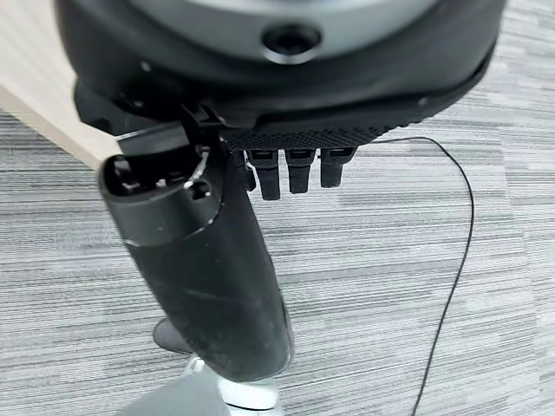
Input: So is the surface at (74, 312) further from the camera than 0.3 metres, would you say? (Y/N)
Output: Y
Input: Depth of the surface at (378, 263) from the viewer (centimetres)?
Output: approx. 64.0 centimetres
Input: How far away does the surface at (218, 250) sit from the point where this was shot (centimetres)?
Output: approx. 6.2 centimetres
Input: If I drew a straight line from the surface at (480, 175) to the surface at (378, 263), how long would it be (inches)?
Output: approx. 15.8 inches
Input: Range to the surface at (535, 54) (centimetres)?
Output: approx. 81.1 centimetres
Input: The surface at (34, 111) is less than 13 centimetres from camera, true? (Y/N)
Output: N
